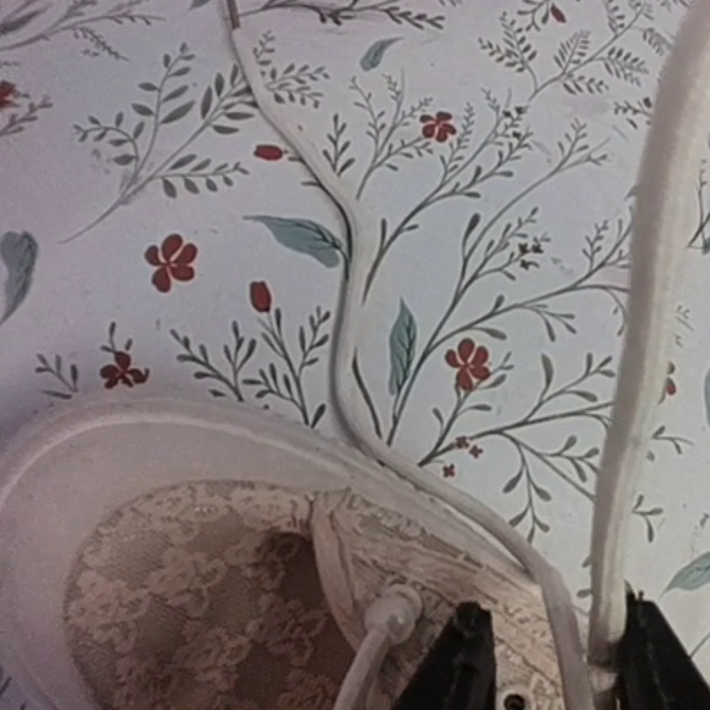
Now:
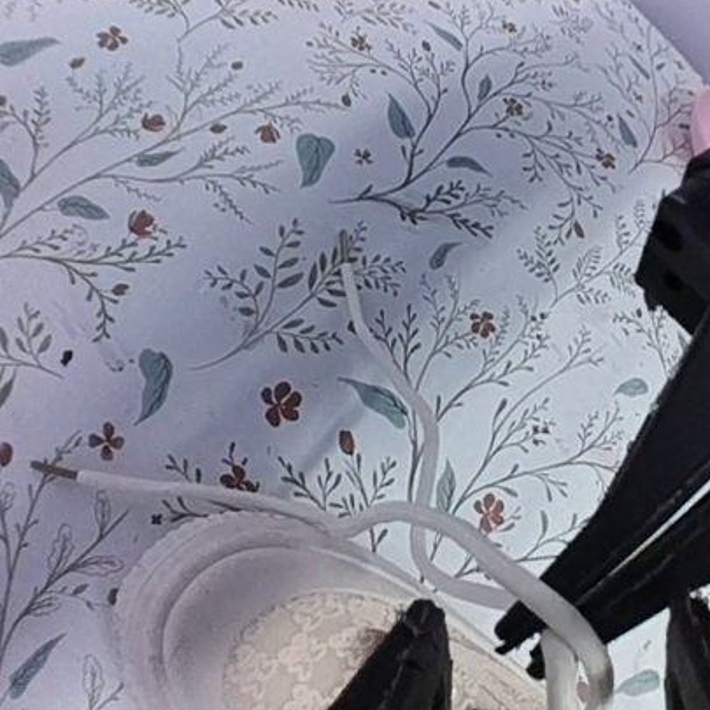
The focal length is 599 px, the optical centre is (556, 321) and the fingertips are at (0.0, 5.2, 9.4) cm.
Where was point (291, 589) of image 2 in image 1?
[144, 486]
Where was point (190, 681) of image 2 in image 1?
[23, 627]
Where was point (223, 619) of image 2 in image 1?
[54, 538]
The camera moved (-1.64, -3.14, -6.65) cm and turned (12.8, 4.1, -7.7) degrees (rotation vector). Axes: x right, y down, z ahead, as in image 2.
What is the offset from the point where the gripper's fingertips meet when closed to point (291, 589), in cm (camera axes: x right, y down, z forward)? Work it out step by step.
Same point in image 1: (144, 486)
Lens distortion: too large to triangulate
Depth ≈ 13.9 cm
Right of the camera ≈ -7.1 cm
Down from the camera ≈ 7.2 cm
From the fingertips = (right, down, depth) - fingertips = (-7.1, 7.2, 13.9) - (0.0, 5.2, 9.4) = (-7.1, 2.0, 4.5) cm
Is that point where the fingertips would close? no
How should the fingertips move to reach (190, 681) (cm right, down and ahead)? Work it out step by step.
Same point in image 1: (23, 627)
Lens distortion: too large to triangulate
Depth ≈ 11.0 cm
Right of the camera ≈ -9.0 cm
Down from the camera ≈ 8.9 cm
From the fingertips = (right, down, depth) - fingertips = (-9.0, 8.9, 11.0) - (0.0, 5.2, 9.4) = (-9.0, 3.7, 1.6) cm
Is that point where the fingertips would close? no
